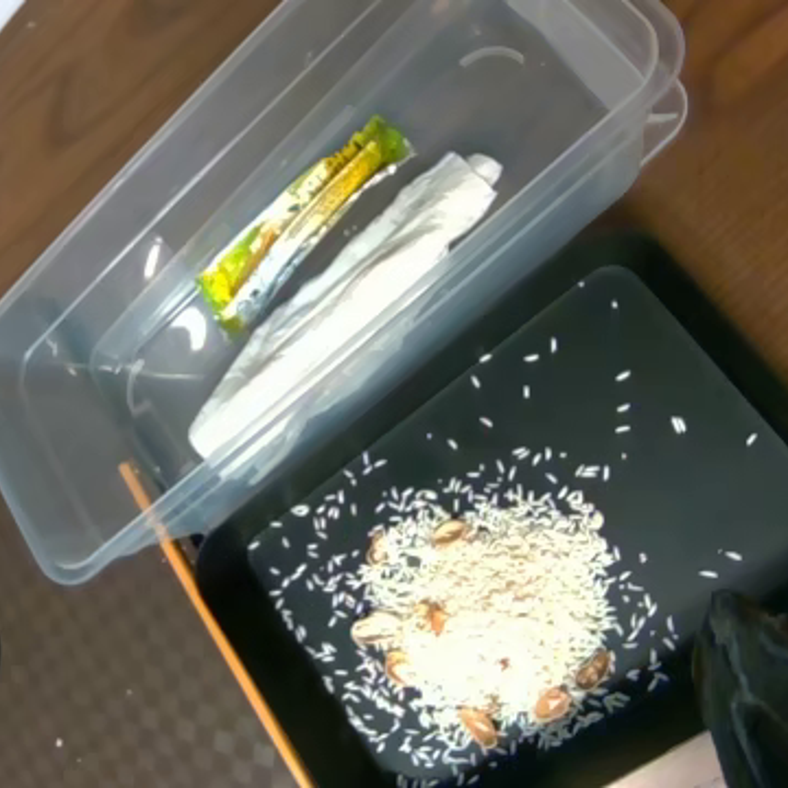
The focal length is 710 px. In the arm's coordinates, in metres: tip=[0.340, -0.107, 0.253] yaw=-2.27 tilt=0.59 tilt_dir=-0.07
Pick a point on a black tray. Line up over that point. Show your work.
Black tray: at (710, 491)
Where the gripper would land: (538, 485)
Error right in the image ≈ 0.072 m
Error up in the image ≈ 0.001 m
Image right, in the arm's axes = (cos(yaw), sin(yaw)) = (cos(-2.27), sin(-2.27)) = (-0.644, -0.765)
Image up, in the arm's axes = (-sin(yaw), cos(yaw)) = (0.765, -0.644)
Move = error right × image right + error up × image up = 0.072 × (-0.644, -0.765) + 0.001 × (0.765, -0.644) = (-0.046, -0.056) m
Goal = tip + move = (0.340, -0.107) + (-0.046, -0.056) = (0.294, -0.163) m
Distance to move = √((-0.046)² + (-0.056)²) = 0.072 m
Lined up already (within 0.02 m)? 0.072 ≥ 0.02, so no
